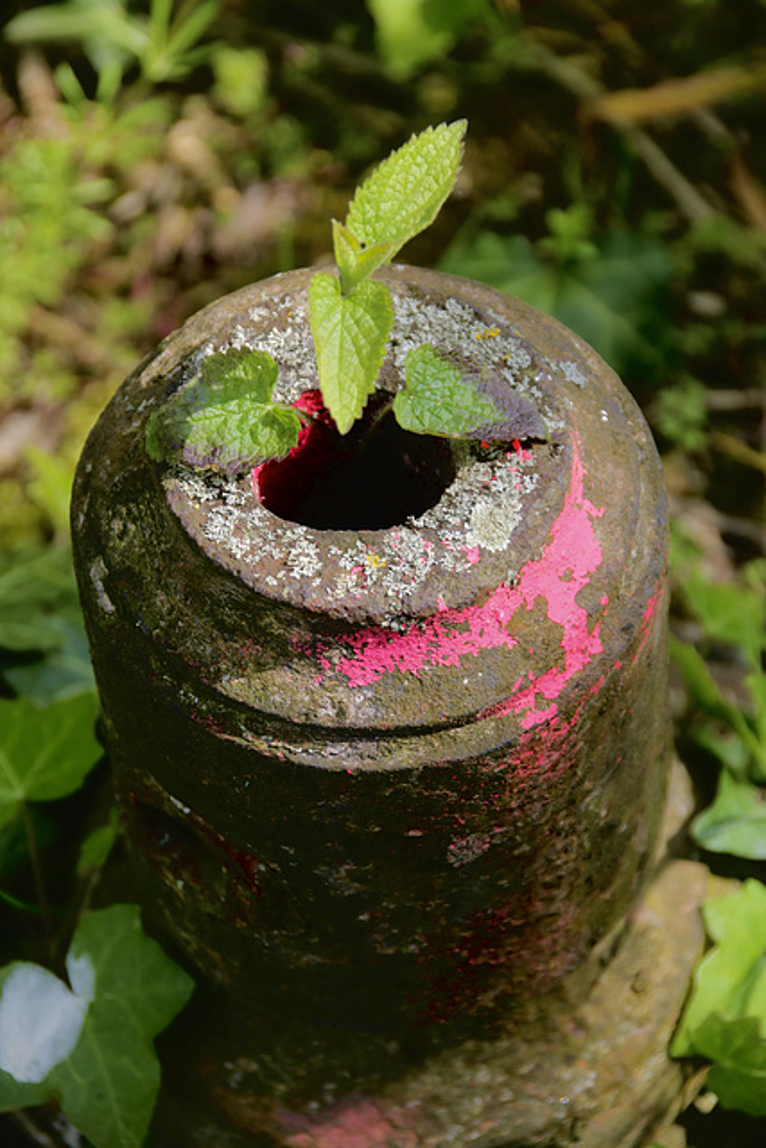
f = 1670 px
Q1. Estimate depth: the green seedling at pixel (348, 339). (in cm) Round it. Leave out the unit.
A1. 33

